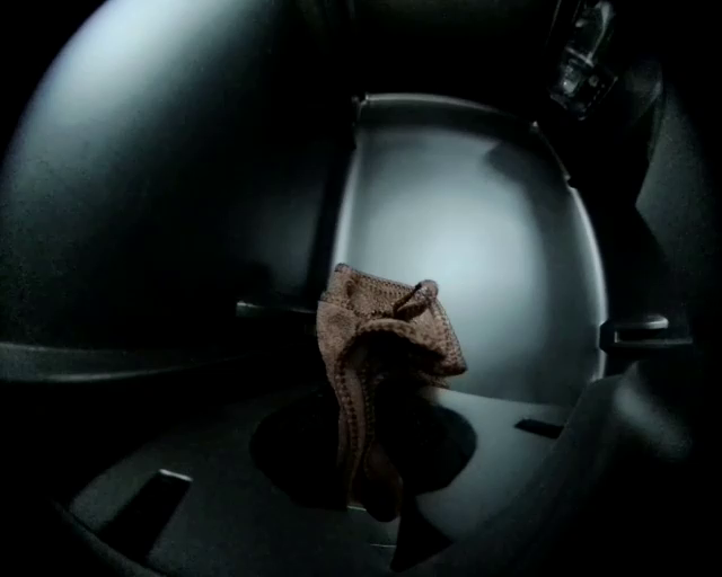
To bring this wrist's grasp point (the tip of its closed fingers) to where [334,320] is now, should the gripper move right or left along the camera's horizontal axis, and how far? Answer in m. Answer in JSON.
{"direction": "left", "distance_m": 0.023}

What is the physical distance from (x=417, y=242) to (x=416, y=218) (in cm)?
2.3

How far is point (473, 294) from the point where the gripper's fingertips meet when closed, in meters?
0.093

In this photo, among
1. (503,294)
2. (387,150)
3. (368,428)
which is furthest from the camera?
(387,150)

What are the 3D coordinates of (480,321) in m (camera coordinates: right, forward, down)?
(0.093, 0.116, 0.028)

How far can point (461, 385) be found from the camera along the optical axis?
0.116 metres

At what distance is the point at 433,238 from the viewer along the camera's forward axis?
0.428ft

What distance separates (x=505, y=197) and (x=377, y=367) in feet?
0.628

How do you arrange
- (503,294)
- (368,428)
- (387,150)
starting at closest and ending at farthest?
1. (368,428)
2. (503,294)
3. (387,150)

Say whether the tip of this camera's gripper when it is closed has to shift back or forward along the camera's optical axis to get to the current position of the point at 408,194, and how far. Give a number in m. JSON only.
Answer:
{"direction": "forward", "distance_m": 0.029}

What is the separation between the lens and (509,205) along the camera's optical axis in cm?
12.4

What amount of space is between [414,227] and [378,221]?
31 millimetres

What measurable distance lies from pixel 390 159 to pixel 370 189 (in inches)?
1.83

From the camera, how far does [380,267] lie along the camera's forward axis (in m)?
0.134

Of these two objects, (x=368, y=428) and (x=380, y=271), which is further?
(x=380, y=271)

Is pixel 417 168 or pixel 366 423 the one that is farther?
pixel 417 168

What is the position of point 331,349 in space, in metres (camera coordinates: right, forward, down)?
(-0.017, 0.093, 0.036)

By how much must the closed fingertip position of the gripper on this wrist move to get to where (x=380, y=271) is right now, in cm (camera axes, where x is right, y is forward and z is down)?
(0.8, 2.4, -6.6)

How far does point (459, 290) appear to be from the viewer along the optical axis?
121 mm

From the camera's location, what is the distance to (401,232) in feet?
0.443

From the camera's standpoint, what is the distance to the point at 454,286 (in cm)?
12.3

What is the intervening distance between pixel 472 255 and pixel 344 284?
106mm

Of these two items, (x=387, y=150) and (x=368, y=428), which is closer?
(x=368, y=428)

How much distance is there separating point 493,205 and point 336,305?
165 millimetres

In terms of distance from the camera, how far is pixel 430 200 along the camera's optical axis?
0.445 ft

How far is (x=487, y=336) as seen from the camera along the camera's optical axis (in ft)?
0.374

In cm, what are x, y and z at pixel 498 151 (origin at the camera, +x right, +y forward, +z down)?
(15.8, 13.3, -15.6)
